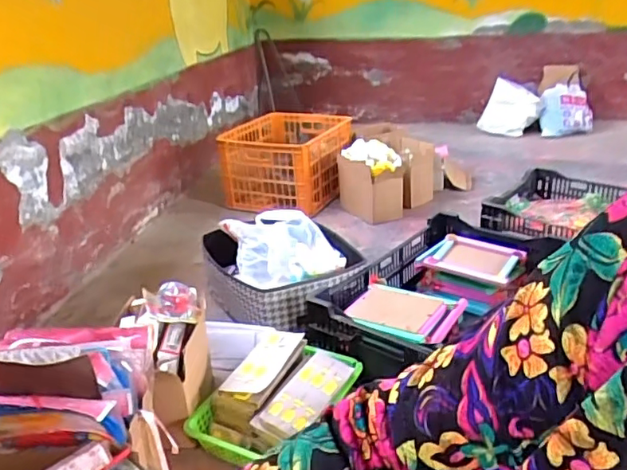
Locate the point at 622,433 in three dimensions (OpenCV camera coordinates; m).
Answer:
(0.122, 0.078, 0.213)

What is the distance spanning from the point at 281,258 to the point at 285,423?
574mm

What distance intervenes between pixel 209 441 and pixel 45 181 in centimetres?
103.0

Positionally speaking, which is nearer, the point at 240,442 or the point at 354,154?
the point at 240,442

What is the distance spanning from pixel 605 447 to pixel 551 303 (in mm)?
67

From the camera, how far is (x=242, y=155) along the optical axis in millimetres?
2262

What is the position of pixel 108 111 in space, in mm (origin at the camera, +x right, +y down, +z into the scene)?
(-719, -434, 2019)

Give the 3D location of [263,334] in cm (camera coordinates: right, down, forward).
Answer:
(-11.4, 23.0, 129.6)

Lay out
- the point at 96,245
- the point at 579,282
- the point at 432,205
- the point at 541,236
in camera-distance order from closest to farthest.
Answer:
the point at 579,282
the point at 541,236
the point at 96,245
the point at 432,205

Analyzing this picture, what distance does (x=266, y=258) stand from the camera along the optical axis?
5.130ft

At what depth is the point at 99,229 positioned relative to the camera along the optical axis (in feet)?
6.47

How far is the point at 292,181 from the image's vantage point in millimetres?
2295

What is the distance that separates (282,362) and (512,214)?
805mm

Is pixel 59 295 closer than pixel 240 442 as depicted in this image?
No

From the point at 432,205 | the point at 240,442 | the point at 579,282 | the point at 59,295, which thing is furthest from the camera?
the point at 432,205

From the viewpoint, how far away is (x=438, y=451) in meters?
0.31

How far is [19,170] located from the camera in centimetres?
158.6

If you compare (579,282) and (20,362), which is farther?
(20,362)

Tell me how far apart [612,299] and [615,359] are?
2.4 cm

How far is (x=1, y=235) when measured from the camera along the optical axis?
4.922ft

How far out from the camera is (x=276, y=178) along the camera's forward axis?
2.32 m

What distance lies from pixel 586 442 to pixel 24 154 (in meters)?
1.69

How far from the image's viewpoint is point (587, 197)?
1.66 meters
